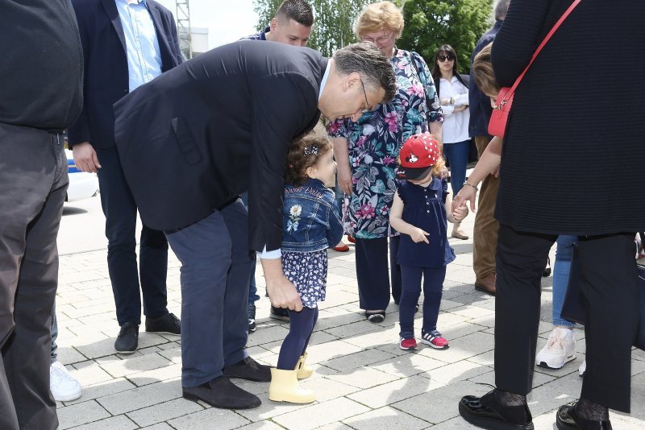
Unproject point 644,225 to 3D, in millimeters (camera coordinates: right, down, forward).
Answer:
(1210, 38, 2662)

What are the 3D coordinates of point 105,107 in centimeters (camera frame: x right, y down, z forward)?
(-125, -62, 406)

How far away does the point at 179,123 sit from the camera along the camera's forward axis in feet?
9.89

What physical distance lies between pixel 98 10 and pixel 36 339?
6.97 ft

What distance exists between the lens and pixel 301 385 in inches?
140

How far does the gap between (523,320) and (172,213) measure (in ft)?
5.11

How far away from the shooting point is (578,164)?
2635mm

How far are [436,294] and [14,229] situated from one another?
2547 millimetres

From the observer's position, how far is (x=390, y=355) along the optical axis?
404 cm

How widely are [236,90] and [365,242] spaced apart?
6.69 ft

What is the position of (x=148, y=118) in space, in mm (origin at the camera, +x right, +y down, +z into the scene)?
(-752, -417, 3066)

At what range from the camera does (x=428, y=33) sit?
139 feet

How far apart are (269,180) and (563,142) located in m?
1.14

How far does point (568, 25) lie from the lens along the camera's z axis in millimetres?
2557

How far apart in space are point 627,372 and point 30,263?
91.2 inches

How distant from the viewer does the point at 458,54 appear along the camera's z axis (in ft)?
132

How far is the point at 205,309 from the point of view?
3.29 meters

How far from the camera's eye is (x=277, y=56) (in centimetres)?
288

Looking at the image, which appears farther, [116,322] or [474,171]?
[116,322]

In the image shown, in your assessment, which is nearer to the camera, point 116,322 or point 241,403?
point 241,403

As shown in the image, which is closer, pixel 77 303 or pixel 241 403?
pixel 241 403

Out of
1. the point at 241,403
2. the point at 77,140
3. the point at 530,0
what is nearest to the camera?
the point at 530,0

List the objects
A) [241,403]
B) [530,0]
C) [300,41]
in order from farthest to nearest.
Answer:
[300,41] > [241,403] > [530,0]
